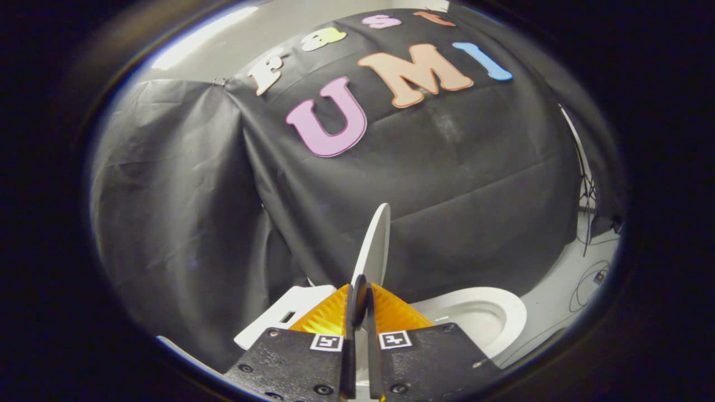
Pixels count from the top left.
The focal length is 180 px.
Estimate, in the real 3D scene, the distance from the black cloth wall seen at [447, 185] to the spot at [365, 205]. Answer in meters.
0.276 m
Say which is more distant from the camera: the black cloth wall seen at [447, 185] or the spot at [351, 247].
the spot at [351, 247]
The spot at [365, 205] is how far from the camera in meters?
0.601 m
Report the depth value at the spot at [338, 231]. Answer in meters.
0.639 m
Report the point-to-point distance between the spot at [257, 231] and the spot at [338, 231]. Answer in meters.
0.297 m
